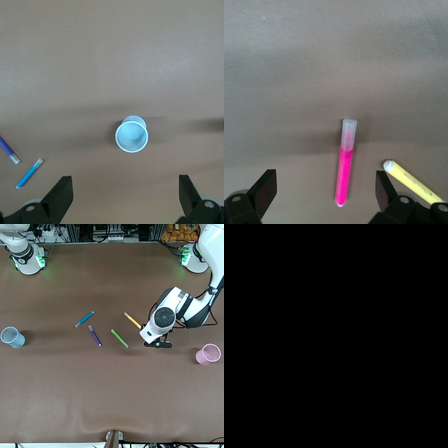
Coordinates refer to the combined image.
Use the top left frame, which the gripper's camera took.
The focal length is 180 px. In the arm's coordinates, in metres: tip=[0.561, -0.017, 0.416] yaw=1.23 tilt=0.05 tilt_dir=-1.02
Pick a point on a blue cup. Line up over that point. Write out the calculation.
Blue cup: at (131, 135)
Spot straight below the gripper: (137, 111)
Error right in the image ≈ -0.017 m
Error up in the image ≈ -0.075 m
Image right, in the arm's axes = (cos(yaw), sin(yaw)) = (cos(1.23), sin(1.23)) = (0.334, 0.942)
Image up, in the arm's axes = (-sin(yaw), cos(yaw)) = (-0.942, 0.334)
Move = error right · image right + error up · image up = -0.017 · (0.334, 0.942) + (-0.075) · (-0.942, 0.334) = (0.065, -0.041) m
New position = tip + move = (0.561, -0.017) + (0.065, -0.041) = (0.626, -0.058) m
Distance to move = √(0.065² + (-0.041)²) = 0.077 m
Already lined up (within 0.02 m)? 0.077 ≥ 0.02, so no
